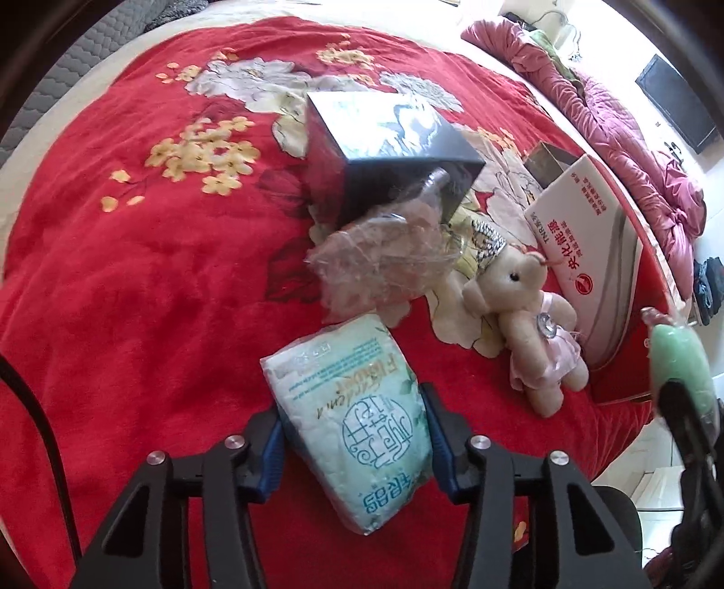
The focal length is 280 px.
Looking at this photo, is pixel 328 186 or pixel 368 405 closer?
pixel 368 405

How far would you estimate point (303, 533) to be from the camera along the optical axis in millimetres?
89

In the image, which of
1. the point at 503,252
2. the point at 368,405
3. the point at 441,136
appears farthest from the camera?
the point at 503,252

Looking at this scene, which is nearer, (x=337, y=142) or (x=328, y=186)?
(x=337, y=142)

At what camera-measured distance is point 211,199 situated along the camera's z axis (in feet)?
0.446

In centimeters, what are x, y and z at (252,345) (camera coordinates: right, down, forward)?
(-4.8, 1.3, 11.9)

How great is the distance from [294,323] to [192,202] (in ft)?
0.317

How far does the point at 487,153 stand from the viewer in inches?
8.37

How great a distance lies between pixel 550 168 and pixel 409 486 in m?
0.319

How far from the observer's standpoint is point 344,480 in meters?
0.081

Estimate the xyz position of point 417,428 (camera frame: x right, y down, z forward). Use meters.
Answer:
(0.021, 0.041, 0.094)

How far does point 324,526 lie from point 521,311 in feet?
0.470

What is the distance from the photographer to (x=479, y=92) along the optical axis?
0.309 meters

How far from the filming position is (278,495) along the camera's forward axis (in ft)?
0.312

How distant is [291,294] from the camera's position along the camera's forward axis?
13.4cm

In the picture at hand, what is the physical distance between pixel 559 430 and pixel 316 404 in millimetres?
158

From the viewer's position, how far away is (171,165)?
0.138 m
